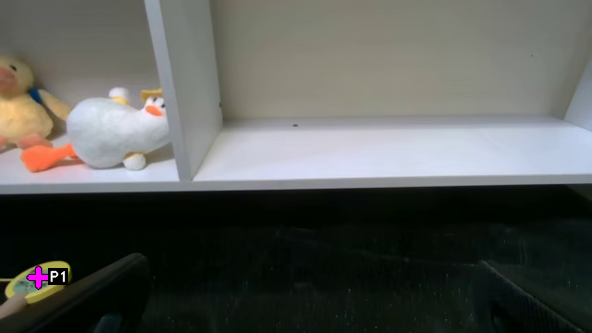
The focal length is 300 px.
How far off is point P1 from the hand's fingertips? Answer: Estimated at 34 cm.
